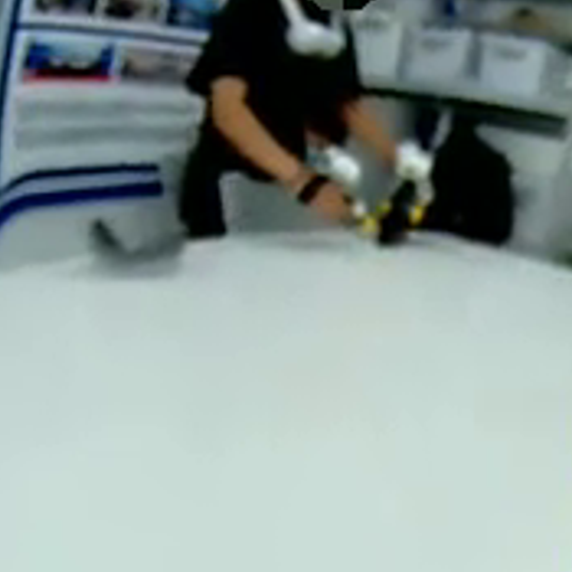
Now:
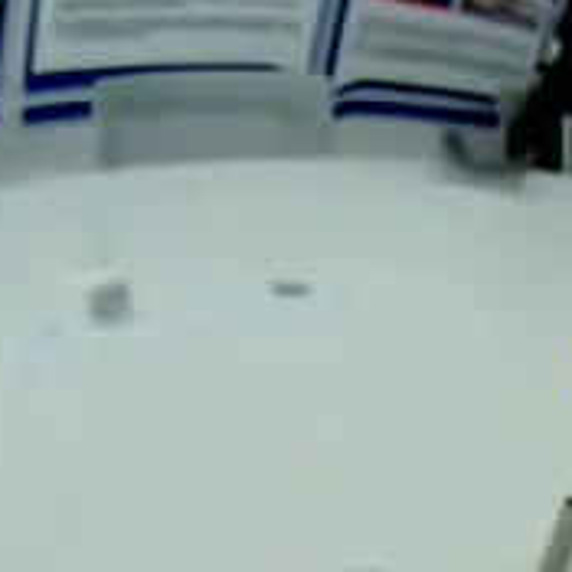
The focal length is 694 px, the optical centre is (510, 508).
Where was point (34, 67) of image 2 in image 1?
out of view
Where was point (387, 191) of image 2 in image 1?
[33, 307]
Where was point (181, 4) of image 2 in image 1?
out of view
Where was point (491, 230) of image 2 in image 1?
[139, 331]
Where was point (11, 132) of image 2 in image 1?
out of view
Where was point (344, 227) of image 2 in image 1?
out of view
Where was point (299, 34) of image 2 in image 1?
out of view
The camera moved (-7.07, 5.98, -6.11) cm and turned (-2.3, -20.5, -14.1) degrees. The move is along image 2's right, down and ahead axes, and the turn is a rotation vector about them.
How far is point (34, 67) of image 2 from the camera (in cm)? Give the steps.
Match in image 1: out of view, so can't triangulate
Estimated depth ≈ 131.5 cm
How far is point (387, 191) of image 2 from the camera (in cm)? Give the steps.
Match in image 1: (33, 307)
Lens distortion: too large to triangulate
Estimated depth ≈ 94.4 cm
